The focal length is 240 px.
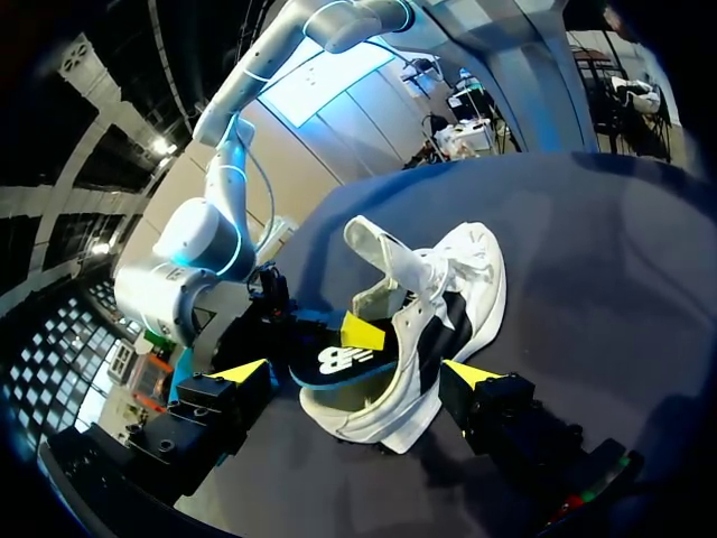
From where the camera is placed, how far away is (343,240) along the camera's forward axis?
2.061ft

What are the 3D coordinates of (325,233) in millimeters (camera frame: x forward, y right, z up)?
(753, -100, 132)

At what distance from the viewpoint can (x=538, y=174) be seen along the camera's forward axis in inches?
11.55

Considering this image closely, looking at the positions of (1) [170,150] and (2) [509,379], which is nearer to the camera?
(2) [509,379]

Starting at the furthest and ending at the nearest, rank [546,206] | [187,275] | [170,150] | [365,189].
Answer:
[170,150] → [365,189] → [546,206] → [187,275]

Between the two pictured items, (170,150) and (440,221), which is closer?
(440,221)

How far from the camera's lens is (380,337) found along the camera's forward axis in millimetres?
193

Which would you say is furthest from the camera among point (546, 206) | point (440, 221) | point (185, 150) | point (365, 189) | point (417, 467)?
point (185, 150)

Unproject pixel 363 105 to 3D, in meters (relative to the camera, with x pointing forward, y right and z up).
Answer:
(2.079, 0.077, 1.812)

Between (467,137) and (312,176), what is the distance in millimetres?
1588

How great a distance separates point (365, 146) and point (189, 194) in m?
1.840

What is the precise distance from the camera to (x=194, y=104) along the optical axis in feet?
10.102

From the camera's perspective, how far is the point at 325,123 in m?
1.957

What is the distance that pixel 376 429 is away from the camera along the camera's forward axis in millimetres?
174

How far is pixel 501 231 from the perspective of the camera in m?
0.293

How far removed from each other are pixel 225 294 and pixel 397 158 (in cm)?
269.4

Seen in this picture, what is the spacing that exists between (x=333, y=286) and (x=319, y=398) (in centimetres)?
33.5

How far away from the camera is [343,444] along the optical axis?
0.244 meters

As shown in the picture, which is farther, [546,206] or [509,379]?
[546,206]

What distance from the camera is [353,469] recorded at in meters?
0.211

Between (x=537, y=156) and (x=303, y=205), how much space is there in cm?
210.2

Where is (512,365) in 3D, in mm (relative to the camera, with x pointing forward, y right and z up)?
(184, 153, -90)

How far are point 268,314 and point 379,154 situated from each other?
100.27 inches
